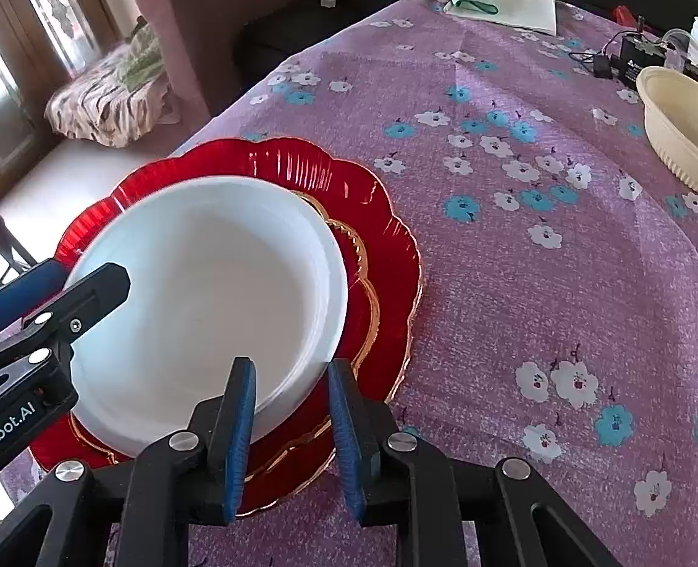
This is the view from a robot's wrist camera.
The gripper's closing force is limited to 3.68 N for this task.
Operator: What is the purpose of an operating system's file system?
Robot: It organizes how data is stored, named and retrieved on a storage device.
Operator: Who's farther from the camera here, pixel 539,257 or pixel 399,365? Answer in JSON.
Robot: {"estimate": "pixel 539,257"}
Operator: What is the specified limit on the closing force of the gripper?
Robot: 3.68 N
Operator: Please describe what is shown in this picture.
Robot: Robotic gripper jaws are positioned at a white bowl resting on red scalloped plates with gold trim, on a purple floral cloth.
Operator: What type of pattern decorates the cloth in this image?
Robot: White and blue flowers
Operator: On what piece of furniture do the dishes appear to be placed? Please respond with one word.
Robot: Table
